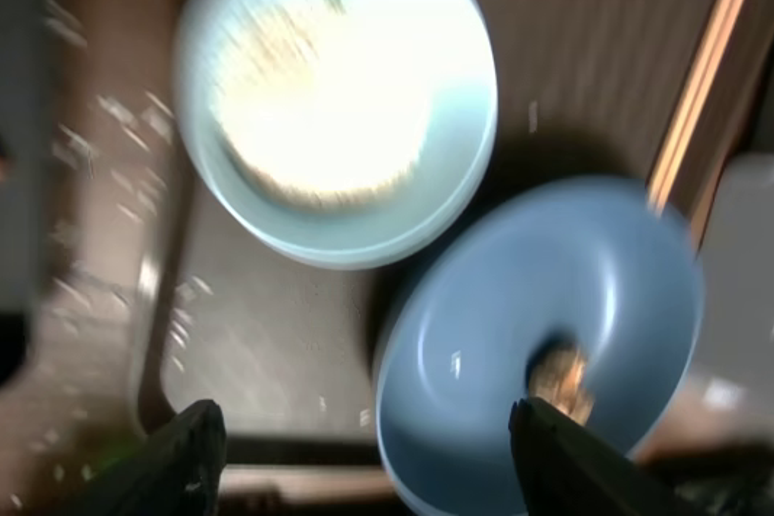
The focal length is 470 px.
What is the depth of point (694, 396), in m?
0.38
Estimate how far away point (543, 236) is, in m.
0.27
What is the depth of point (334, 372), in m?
0.26
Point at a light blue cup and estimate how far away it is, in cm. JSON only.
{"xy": [571, 263], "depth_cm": 28.3}
